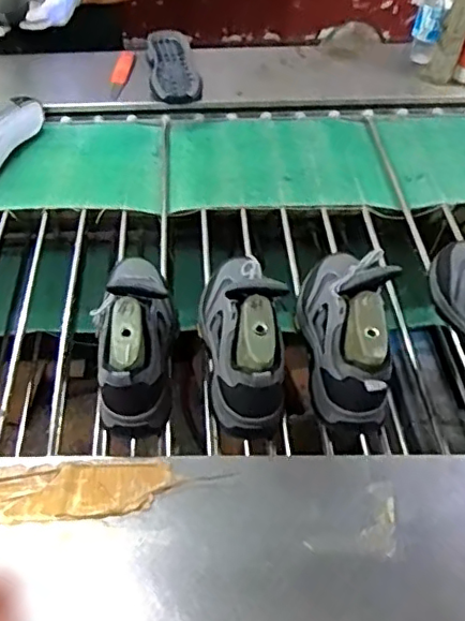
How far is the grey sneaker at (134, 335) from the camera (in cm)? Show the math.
Edges: (128, 257), (143, 435)
Actual span across the line of sight: about 24.0 cm
Span in pixels = sqrt((143 - 128)^2 + (435 - 257)^2) = 179 px
Focal length: about 620 px
Depth = focal length * actual span / span in pixels = 620 * 24.0 / 179 = 83.1 cm
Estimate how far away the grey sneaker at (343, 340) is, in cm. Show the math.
Edges: (352, 254), (335, 427)
Actual span across the line of sight: about 23.1 cm
Span in pixels = sqrt((352 - 335)^2 + (427 - 254)^2) = 174 px
Depth = focal length * actual span / span in pixels = 620 * 23.1 / 174 = 82.3 cm
